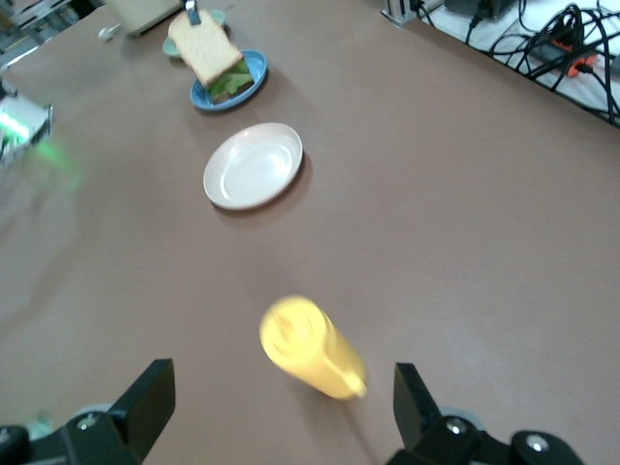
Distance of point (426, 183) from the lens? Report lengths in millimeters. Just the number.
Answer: 565
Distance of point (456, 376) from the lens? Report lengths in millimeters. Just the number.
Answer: 418
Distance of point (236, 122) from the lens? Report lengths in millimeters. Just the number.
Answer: 810
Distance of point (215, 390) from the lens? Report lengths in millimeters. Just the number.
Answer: 506
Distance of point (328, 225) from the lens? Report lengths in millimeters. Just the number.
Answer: 584
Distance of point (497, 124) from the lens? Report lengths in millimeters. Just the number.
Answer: 580
